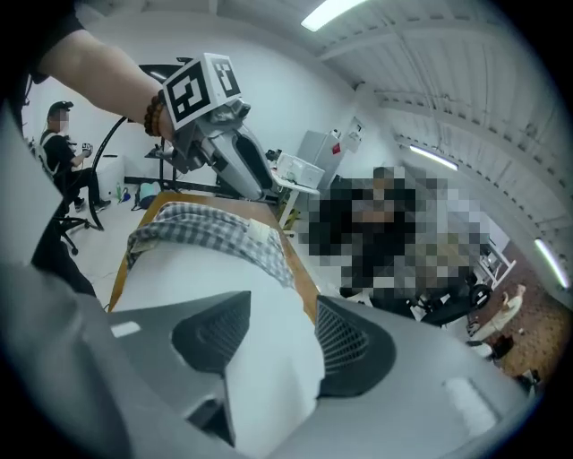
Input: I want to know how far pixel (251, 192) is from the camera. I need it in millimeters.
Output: 179 millimeters
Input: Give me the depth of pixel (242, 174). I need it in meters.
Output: 0.166 meters
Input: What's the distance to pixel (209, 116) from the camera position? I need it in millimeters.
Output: 129 millimeters
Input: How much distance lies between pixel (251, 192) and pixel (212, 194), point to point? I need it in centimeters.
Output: 227.2 centimeters
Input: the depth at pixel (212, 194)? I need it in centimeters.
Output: 209.4 centimeters
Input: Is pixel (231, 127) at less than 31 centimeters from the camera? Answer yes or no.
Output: yes
